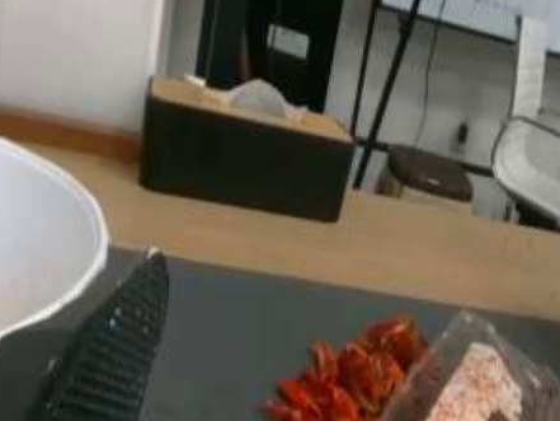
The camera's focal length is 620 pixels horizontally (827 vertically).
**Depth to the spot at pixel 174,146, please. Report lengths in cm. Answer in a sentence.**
The depth is 67.7cm.

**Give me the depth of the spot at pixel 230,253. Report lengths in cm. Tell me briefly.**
About 61.4cm.

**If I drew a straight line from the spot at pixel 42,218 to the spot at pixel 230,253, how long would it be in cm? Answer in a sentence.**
That's roughly 22.2cm.

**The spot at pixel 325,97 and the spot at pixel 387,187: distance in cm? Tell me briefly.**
approx 85.8cm

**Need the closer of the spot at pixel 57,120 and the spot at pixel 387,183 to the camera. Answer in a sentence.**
That would be the spot at pixel 57,120.

